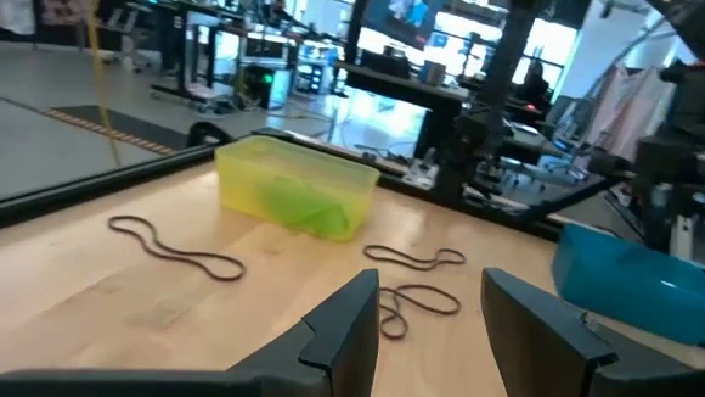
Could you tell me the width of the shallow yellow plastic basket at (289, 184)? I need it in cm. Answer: 18.6 centimetres
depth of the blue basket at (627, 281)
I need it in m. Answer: 0.450 metres, roughly.
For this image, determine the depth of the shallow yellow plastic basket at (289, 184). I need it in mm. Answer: It's 455 millimetres away.
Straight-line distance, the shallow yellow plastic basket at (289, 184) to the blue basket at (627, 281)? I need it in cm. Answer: ~40.5 centimetres
